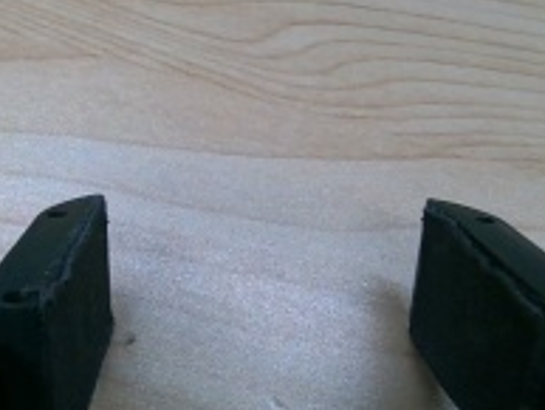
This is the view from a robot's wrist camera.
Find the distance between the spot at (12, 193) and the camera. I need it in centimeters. 11.6
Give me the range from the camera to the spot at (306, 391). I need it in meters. 0.102
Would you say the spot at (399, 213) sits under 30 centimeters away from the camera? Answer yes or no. Yes
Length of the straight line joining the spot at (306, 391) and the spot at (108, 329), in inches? 1.4
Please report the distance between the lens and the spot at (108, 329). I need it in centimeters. 10.1
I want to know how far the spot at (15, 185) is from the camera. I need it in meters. 0.117
